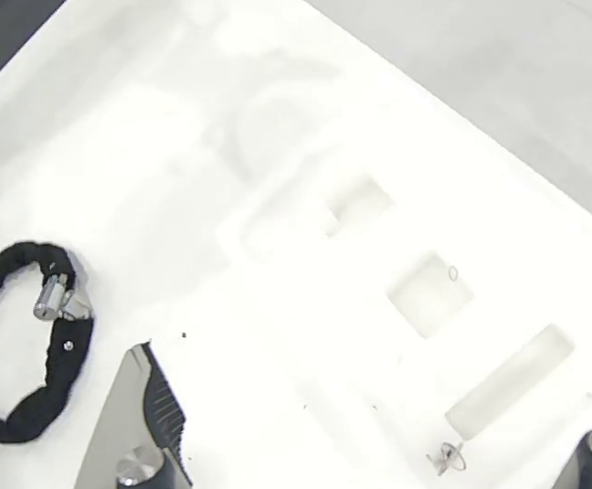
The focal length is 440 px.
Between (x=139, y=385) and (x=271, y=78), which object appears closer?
(x=139, y=385)

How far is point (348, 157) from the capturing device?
0.36 m

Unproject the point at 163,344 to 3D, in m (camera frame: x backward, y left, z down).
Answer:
(-0.421, 0.122, 0.091)

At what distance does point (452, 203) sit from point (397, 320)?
96 millimetres

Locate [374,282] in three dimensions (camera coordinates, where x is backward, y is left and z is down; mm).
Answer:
(-321, -55, 27)

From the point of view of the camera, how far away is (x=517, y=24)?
1.06m

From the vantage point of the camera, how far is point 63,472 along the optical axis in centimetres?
41.9

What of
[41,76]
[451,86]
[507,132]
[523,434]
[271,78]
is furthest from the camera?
[451,86]

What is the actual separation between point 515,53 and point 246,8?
0.81m

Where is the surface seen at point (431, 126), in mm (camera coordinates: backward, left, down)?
(-339, -102, -92)

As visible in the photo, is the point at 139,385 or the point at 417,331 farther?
the point at 417,331

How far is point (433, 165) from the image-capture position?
330mm

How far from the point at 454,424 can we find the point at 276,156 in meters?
0.29

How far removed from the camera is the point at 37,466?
0.43 metres

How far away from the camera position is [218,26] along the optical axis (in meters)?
0.52

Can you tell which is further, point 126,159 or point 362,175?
point 126,159

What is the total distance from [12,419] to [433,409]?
38.2cm

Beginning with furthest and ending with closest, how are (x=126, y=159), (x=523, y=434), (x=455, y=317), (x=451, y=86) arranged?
(x=451, y=86), (x=126, y=159), (x=455, y=317), (x=523, y=434)

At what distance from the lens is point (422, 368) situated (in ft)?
0.93

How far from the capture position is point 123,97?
0.54 m

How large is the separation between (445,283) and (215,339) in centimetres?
21.1

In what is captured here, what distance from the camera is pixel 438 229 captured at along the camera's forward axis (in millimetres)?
314

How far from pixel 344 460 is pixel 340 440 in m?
0.02
